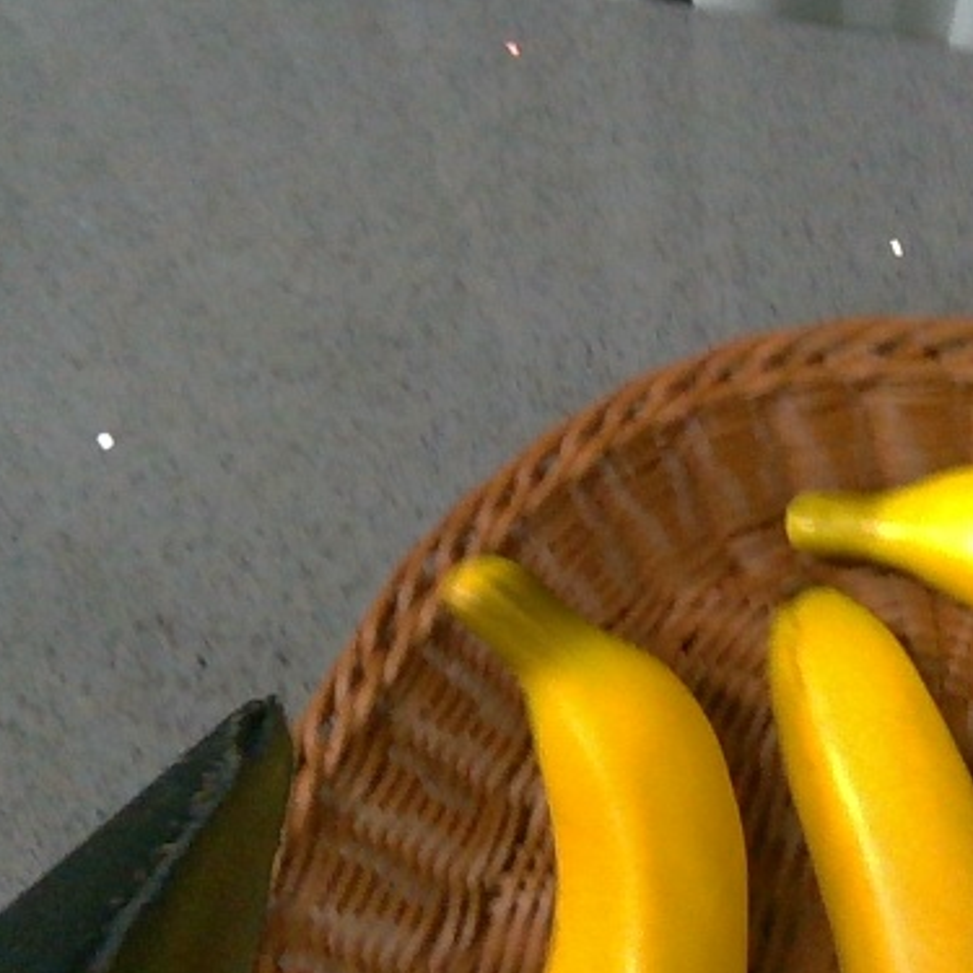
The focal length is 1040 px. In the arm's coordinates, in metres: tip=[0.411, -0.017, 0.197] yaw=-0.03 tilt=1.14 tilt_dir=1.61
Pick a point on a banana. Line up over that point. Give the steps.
Banana: at (935, 943)
Spot straight below the gripper: (699, 958)
Gap right in the image ≈ 0.044 m
Gap up in the image ≈ 0.001 m
Image right, in the arm's axes = (cos(yaw), sin(yaw)) = (cos(-0.03), sin(-0.03)) = (1.000, -0.030)
Image up, in the arm's axes = (-sin(yaw), cos(yaw)) = (0.030, 1.000)
Move = gap right * image right + gap up * image up = 0.044 * (1.000, -0.030) + 0.001 * (0.030, 1.000) = (0.044, 0.000) m
New position = tip + move = (0.411, -0.017) + (0.044, 0.000) = (0.455, -0.017) m
Distance to move = sqrt(0.044^2 + 0.000^2) = 0.044 m
Already lined up (within 0.02 m)? 0.044 >= 0.02, so no
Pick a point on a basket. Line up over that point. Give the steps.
Basket: at (411, 917)
Spot straight below the gripper: (699, 958)
Gap right in the image ≈ -0.068 m
Gap up in the image ≈ 0.016 m
Image right, in the arm's axes = (cos(yaw), sin(yaw)) = (cos(-0.03), sin(-0.03)) = (1.000, -0.030)
Image up, in the arm's axes = (-sin(yaw), cos(yaw)) = (0.030, 1.000)
Move = gap right * image right + gap up * image up = -0.068 * (1.000, -0.030) + 0.016 * (0.030, 1.000) = (-0.068, 0.018) m
New position = tip + move = (0.411, -0.017) + (-0.068, 0.018) = (0.343, 0.001) m
Distance to move = sqrt((-0.068)^2 + 0.018^2) = 0.070 m
Already lined up (within 0.02 m)? 0.070 >= 0.02, so no
